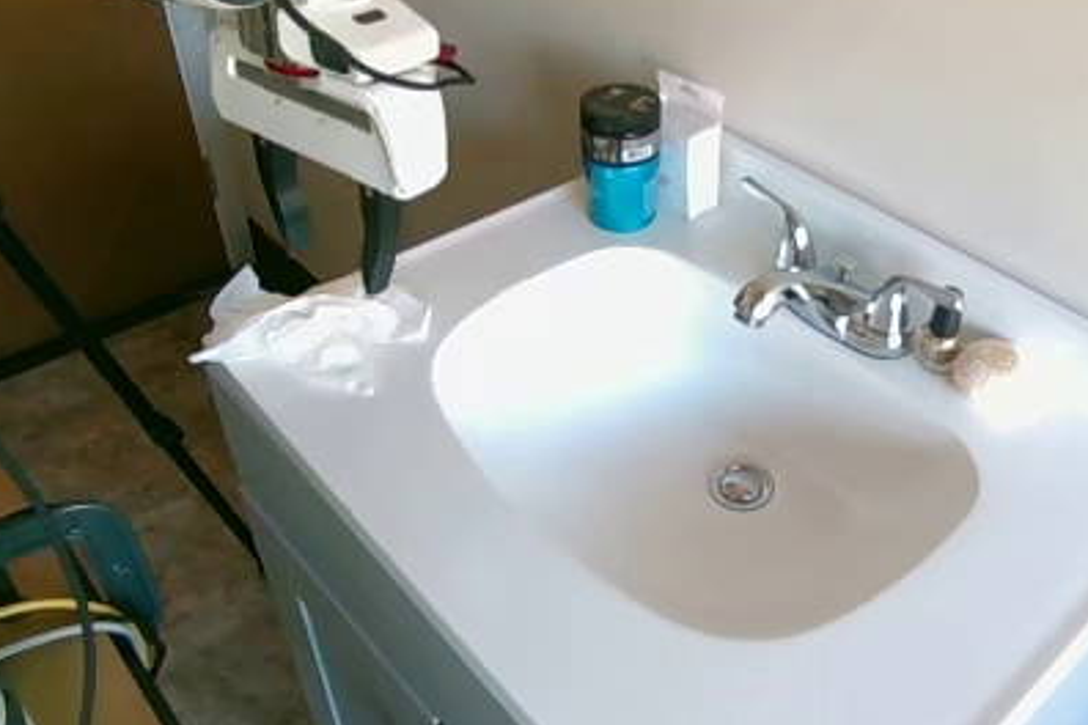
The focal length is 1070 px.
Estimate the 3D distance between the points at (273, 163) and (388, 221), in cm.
10.6
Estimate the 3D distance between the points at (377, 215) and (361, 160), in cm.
4.4
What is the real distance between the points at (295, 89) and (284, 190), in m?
0.095
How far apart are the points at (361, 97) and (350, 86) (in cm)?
1.0
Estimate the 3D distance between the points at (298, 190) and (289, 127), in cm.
7.2
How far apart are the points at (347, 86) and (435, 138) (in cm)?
6.1
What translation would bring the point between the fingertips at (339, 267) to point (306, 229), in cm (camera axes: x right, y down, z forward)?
-2.9, -2.8, 1.4
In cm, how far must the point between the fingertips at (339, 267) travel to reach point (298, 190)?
6.3
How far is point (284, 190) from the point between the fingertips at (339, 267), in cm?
6.6
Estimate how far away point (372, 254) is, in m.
0.728
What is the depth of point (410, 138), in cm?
65.9
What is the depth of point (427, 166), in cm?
67.5
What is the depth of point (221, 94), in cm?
74.9
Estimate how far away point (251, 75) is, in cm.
72.4
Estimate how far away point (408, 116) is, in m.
0.654
